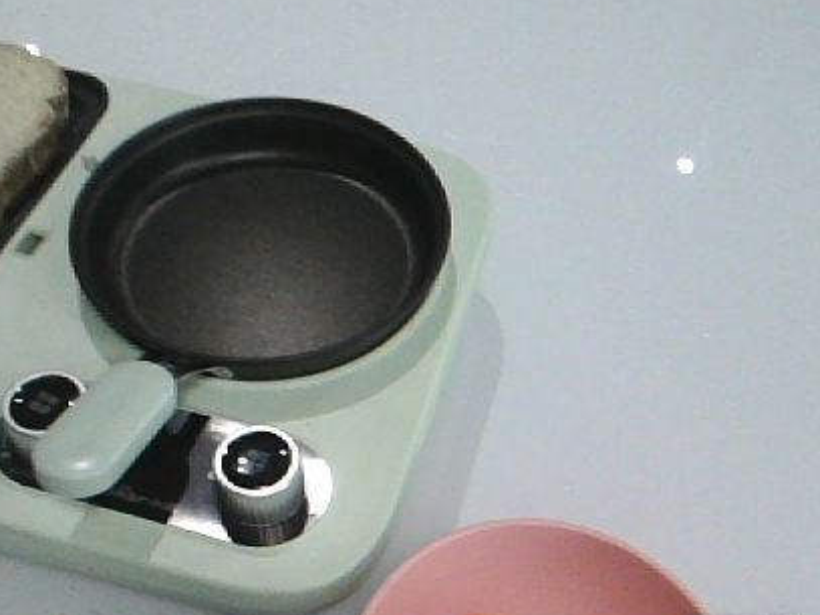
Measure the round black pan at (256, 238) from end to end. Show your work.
Actual span ≈ 16.2 cm
Endpoints: (71, 238), (448, 238)
Apparent span = 448 - 71 = 377 px
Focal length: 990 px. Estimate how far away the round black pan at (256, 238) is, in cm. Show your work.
Depth = focal length × actual span / apparent span = 990 × 16.2 / 377 = 42.5 cm
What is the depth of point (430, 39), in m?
0.65
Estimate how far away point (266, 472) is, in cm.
35.6
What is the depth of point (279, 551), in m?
0.36
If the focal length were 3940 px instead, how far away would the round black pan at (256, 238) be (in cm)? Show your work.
Depth = focal length × actual span / apparent span = 3940 × 16.2 / 377 = 169.3 cm
